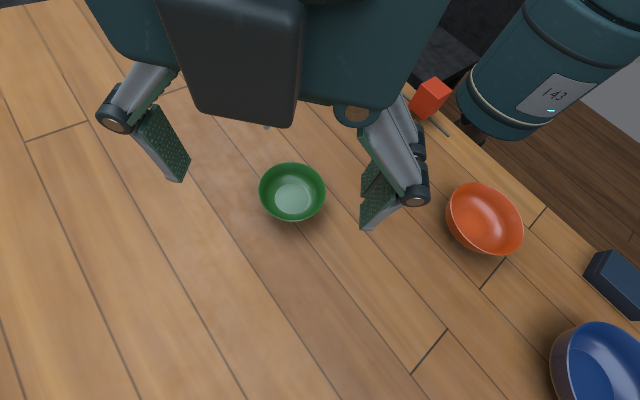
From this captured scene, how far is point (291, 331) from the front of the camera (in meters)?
0.336

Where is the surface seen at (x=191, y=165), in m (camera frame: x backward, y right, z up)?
(-0.419, -0.220, 0.059)

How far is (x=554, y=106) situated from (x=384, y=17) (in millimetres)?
891

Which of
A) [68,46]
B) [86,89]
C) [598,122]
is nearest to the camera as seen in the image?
[86,89]

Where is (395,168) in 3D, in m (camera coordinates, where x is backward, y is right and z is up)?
(-0.142, 0.044, 0.018)

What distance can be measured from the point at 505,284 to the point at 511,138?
59.5 centimetres

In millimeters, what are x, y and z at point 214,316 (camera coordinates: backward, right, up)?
(-329, -142, -157)

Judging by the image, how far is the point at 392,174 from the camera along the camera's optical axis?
141 mm

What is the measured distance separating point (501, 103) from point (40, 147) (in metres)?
1.051

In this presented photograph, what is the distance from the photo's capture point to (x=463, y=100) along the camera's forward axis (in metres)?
0.816

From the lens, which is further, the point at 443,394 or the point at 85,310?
the point at 443,394

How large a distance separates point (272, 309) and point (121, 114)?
0.288 m

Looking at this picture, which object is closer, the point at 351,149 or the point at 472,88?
the point at 351,149

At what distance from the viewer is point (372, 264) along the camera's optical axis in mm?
394

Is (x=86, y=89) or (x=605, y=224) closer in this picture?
(x=86, y=89)

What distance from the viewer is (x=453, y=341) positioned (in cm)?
36.2

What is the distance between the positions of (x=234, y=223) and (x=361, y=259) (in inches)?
8.30

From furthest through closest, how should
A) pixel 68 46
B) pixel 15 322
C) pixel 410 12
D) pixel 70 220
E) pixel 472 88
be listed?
1. pixel 472 88
2. pixel 68 46
3. pixel 70 220
4. pixel 15 322
5. pixel 410 12

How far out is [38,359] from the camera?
0.284 metres

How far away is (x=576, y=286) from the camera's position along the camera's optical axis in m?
0.433

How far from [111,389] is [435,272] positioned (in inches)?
18.09

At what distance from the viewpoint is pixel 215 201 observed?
39.9 centimetres

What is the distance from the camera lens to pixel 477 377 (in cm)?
34.7
